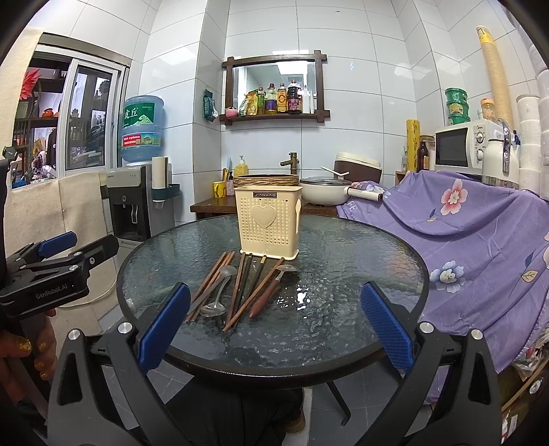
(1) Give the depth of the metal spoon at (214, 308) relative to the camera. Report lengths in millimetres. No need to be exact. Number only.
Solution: 292
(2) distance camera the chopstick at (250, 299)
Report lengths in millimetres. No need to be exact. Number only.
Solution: 312
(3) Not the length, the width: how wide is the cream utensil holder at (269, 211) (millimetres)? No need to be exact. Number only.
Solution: 136
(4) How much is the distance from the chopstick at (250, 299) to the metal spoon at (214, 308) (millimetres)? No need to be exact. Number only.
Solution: 58
